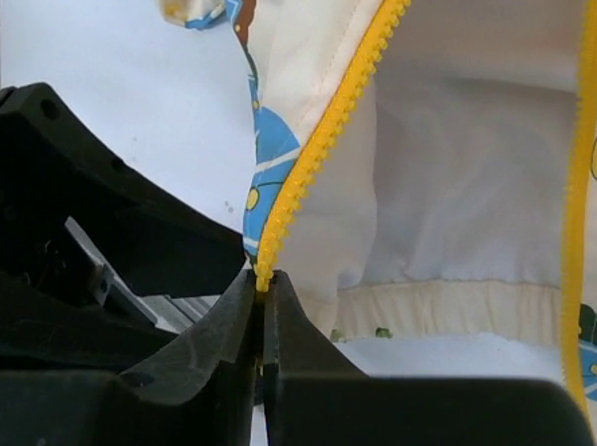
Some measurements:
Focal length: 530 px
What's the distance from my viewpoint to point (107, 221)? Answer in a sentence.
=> Its depth is about 20.0 cm.
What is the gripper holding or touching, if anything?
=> The end of a yellow zipper edge
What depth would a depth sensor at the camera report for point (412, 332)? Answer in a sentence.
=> That's 27.1 cm.
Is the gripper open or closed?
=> The gripper is closed, with its finger tips pinched together.
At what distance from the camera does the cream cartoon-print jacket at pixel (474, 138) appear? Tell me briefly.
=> 23.0 cm from the camera.
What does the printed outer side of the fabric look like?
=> It is cream with a colourful cartoon-like print that includes blue patches.
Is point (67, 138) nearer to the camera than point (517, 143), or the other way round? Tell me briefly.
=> Closer: point (67, 138)
